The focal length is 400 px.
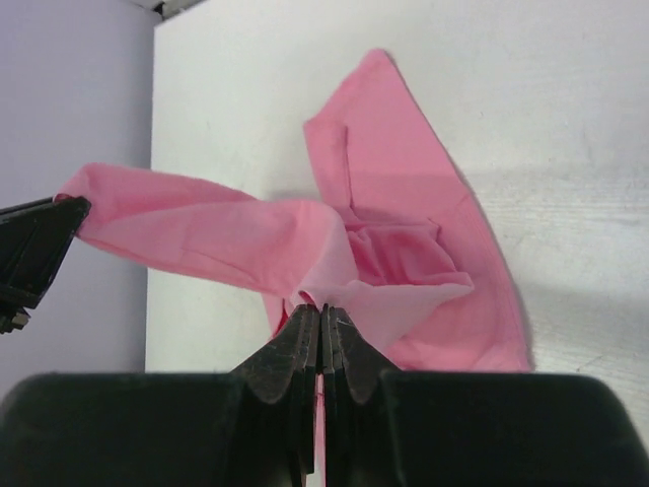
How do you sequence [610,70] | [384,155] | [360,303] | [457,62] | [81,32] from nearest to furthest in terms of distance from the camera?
[360,303] < [610,70] < [457,62] < [384,155] < [81,32]

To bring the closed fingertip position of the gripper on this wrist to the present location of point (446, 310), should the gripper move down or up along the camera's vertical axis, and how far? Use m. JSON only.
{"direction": "down", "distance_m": 0.042}

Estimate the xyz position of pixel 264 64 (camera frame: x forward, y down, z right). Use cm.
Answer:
(52.2, -23.3, -7.6)

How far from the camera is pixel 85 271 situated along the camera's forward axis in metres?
0.72

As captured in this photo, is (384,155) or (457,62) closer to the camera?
(457,62)

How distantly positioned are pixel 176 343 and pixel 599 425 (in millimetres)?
739

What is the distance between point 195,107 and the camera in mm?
639

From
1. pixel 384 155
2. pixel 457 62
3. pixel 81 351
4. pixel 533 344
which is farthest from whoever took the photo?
pixel 81 351

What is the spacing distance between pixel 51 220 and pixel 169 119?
46.1cm

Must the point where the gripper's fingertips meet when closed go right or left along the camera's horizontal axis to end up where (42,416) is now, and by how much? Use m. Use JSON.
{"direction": "left", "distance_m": 0.018}

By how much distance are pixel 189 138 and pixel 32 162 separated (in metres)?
0.26

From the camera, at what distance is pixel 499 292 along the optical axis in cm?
32.7

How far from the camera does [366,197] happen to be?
0.42 metres

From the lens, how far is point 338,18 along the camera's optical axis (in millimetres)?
436

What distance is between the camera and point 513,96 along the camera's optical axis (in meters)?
0.32

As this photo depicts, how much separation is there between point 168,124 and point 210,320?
35.0 cm

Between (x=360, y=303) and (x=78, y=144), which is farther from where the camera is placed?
(x=78, y=144)

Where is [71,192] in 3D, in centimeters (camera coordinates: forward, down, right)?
(30.3, -3.8, -19.3)

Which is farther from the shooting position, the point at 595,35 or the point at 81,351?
the point at 81,351

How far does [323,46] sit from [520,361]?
1.242 ft

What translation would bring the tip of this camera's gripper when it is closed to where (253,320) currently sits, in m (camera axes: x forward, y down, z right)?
(0.400, 0.088, -0.092)

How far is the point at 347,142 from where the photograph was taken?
1.416ft

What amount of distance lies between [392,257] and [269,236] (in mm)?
137

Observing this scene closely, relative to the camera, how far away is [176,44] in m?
0.68

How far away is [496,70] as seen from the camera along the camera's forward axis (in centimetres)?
32.5

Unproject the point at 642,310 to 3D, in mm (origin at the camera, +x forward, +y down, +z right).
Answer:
(264, 46, 214)

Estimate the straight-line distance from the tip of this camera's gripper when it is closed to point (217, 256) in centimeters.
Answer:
16.8
